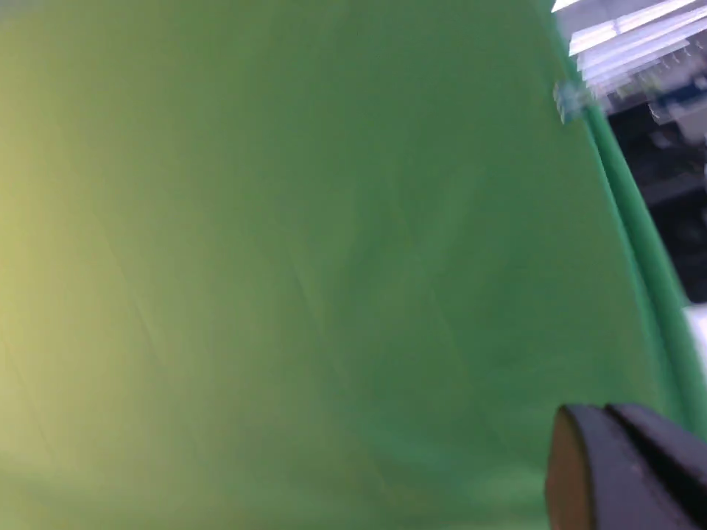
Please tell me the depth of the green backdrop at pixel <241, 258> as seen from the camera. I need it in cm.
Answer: ~74.4cm
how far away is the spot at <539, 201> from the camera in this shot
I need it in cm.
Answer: ~67.2cm
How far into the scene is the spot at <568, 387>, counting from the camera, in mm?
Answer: ~693mm
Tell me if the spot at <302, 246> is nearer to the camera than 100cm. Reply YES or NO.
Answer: YES
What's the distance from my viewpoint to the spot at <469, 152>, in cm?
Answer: ~67.6cm
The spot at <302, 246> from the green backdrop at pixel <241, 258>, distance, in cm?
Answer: ~7.1cm
